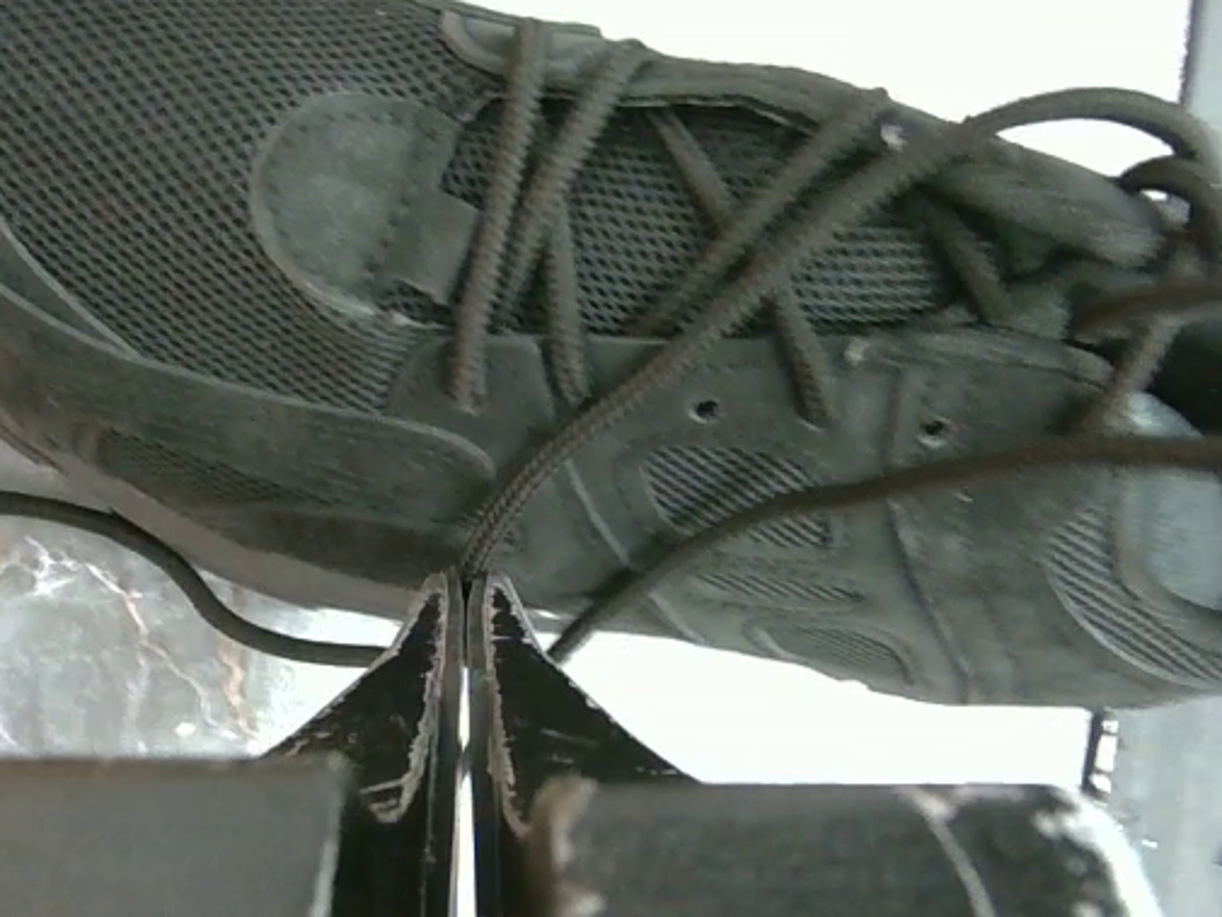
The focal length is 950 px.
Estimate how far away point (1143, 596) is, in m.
0.146
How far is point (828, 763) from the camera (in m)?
0.241
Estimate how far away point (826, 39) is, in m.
0.237
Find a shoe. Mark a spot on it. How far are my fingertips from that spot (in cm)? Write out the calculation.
Where the fingertips would meet: at (467, 596), depth ≈ 14.9 cm
Shoe: at (376, 281), depth ≈ 12.2 cm
Ahead = object depth - fingertip depth = 12.2 - 14.9 = -2.7 cm
Right of the fingertips ≈ -1.1 cm
Down from the fingertips ≈ -4.4 cm
Total distance = √(ahead² + right² + down²) = √((-2.7)² + (-1.1)² + (-4.4)²) = 5.3 cm
